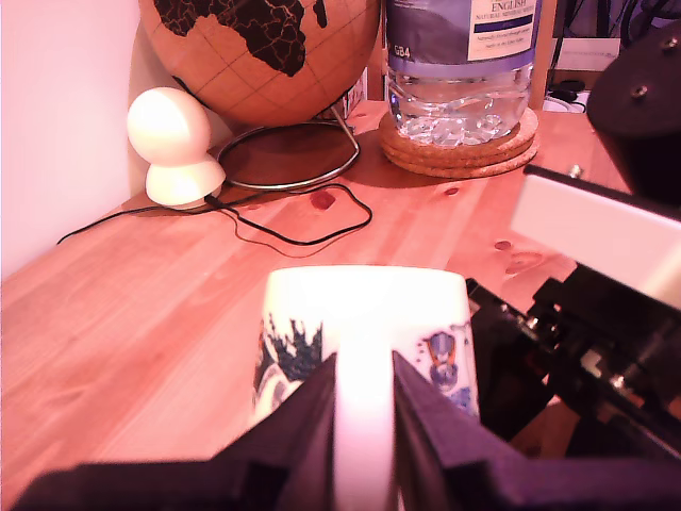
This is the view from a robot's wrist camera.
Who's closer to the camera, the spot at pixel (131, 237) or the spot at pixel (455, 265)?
the spot at pixel (455, 265)
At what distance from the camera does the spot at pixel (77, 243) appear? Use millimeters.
around 494 mm
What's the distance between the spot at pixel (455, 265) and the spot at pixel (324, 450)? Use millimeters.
around 327 mm
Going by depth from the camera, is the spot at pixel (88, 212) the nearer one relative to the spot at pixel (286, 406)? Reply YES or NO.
NO
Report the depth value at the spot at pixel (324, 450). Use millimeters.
around 101 mm
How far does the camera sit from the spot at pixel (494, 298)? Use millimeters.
around 263 mm
